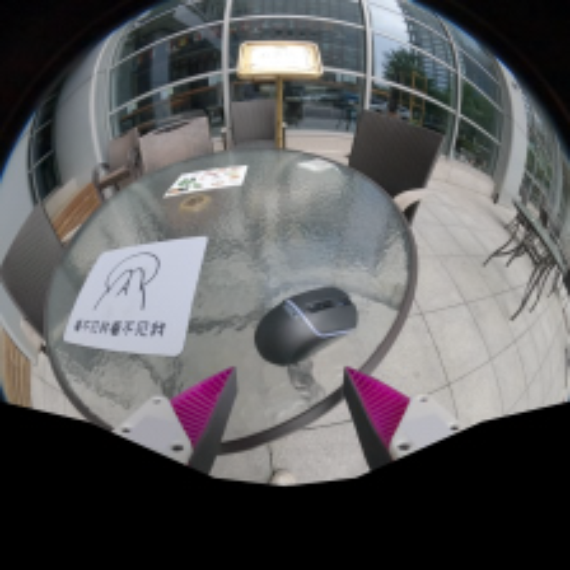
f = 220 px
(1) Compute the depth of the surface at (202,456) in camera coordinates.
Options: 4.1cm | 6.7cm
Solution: 6.7cm
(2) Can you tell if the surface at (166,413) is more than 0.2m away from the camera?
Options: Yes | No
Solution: No
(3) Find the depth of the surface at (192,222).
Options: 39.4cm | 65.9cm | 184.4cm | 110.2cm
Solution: 39.4cm
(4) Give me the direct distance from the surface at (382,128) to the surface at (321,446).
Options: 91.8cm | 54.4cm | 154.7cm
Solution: 154.7cm
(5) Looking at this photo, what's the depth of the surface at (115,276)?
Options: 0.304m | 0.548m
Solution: 0.304m
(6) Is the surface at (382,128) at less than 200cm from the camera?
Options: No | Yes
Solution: Yes
